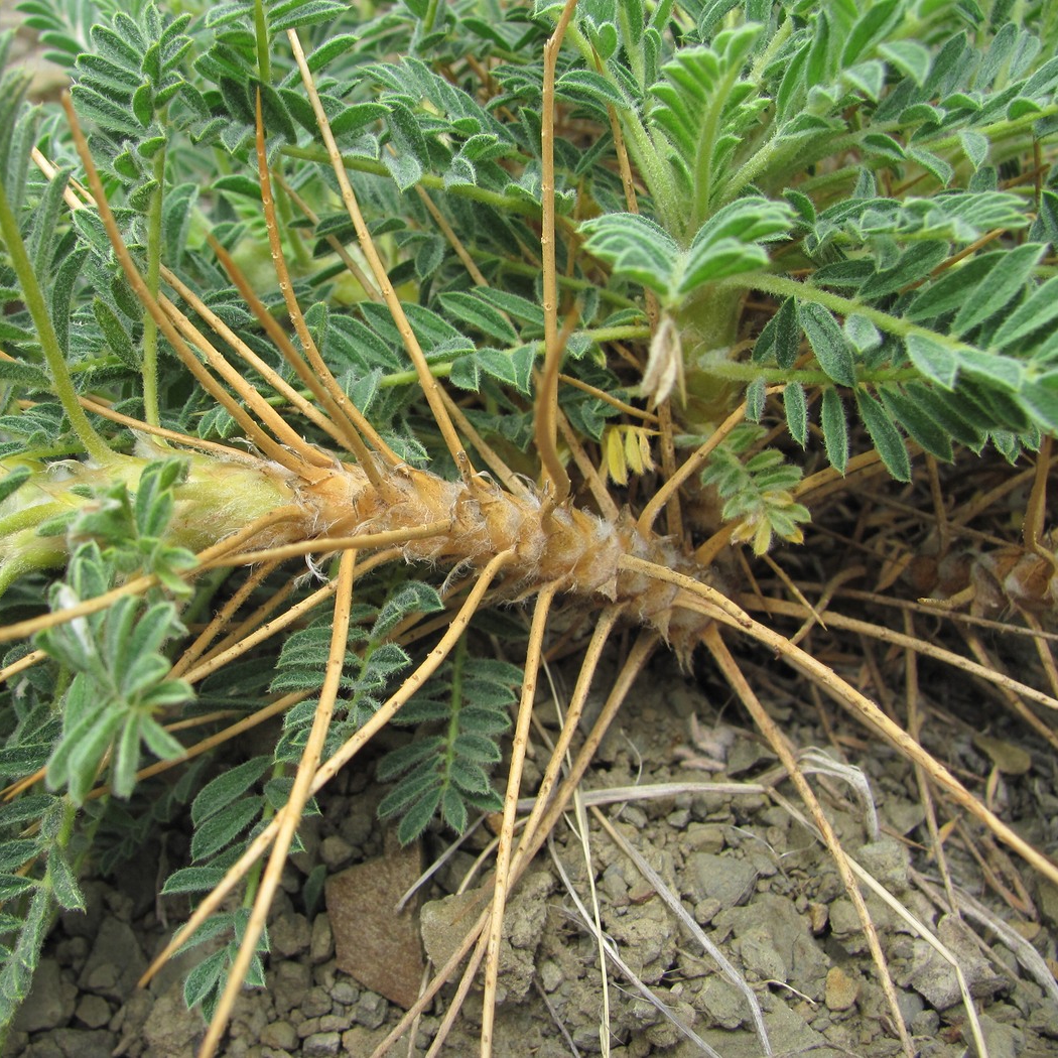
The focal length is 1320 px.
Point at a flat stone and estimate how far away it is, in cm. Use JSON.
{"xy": [378, 924], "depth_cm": 15.2}
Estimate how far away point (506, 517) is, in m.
0.140
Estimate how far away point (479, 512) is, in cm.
13.9
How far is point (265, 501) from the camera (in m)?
0.134
